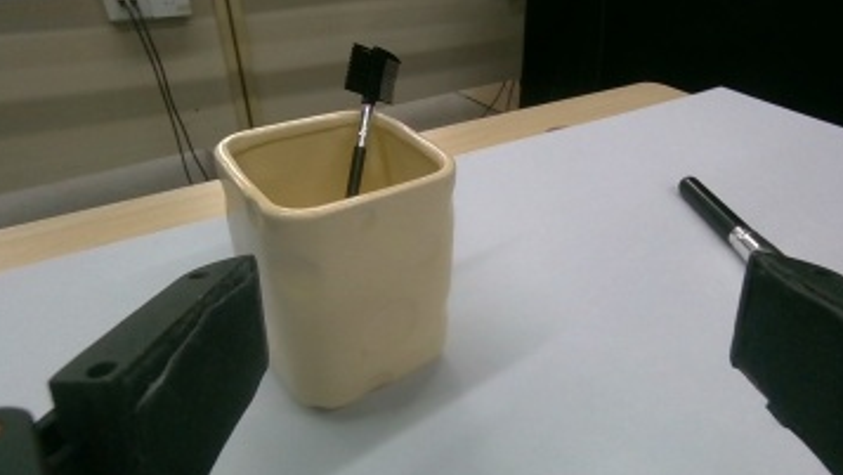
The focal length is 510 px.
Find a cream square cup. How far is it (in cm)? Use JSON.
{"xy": [353, 254], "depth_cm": 18.7}
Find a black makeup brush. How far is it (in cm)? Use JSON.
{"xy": [374, 64], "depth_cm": 24.1}
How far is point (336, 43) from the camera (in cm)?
149.3
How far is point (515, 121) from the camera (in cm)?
58.4
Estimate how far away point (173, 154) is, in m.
1.35
